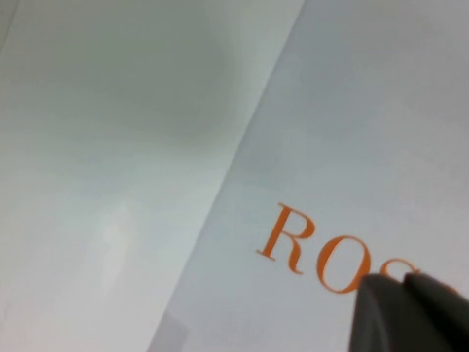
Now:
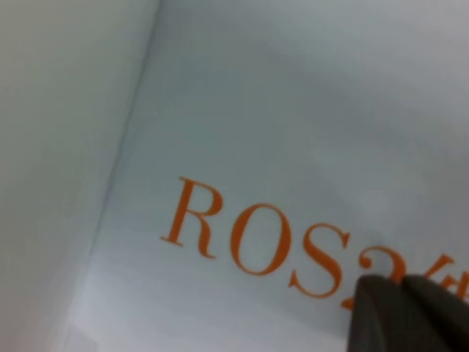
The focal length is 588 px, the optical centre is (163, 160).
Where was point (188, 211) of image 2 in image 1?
[283, 232]
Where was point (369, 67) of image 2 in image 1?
[446, 140]
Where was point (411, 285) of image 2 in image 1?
on the gripper
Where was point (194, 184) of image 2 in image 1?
[291, 211]
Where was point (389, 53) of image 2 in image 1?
[463, 132]
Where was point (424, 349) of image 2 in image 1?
on the gripper
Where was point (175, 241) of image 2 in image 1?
[268, 255]
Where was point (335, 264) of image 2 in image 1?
hidden
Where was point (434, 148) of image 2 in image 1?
out of view
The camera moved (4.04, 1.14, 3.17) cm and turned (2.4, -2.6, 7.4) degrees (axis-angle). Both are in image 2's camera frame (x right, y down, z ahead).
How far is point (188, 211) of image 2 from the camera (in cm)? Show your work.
Match in image 1: (283, 232)
Lens distortion: small
With the camera's turn undone = (283, 232) rotated by (-2.4, 2.6, -7.4) degrees = (322, 240)
Shift in x = 322 - 188 = 134 px
Pixels from centre = 322 - 163 = 159 px
Depth = (focal length × move right - pixels from centre × move ahead) / shift = (588 × 4.04 - 159 × 3.17) / 134 = (2375.52 - 504.03) / 134 = 1871.49 / 134 = 14.0 cm
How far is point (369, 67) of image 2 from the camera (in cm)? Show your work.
Match in image 1: (446, 140)
Lens distortion: small
With the camera's turn undone = (446, 140) rotated by (-2.4, 2.6, -7.4) degrees = (475, 126)
Shift in x = 475 - 369 = 106 px
Pixels from centre = 475 - 163 = 312 px
Depth = (focal length × move right - pixels from centre × move ahead) / shift = (588 × 4.04 - 312 × 3.17) / 106 = (2375.52 - 989.04) / 106 = 1386.48 / 106 = 13.1 cm
